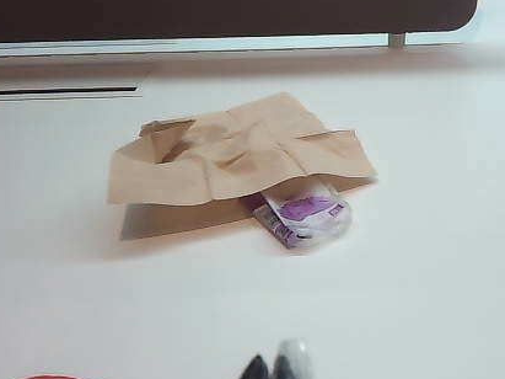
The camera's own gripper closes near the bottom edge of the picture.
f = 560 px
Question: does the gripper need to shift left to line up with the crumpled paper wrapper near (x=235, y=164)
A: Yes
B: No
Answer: A: Yes

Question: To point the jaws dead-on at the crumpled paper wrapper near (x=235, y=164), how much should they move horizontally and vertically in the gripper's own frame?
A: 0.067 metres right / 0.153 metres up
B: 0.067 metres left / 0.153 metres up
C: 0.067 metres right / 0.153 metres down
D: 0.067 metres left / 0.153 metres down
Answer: D: 0.067 metres left / 0.153 metres down

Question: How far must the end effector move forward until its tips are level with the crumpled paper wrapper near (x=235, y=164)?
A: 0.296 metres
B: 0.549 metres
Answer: A: 0.296 metres

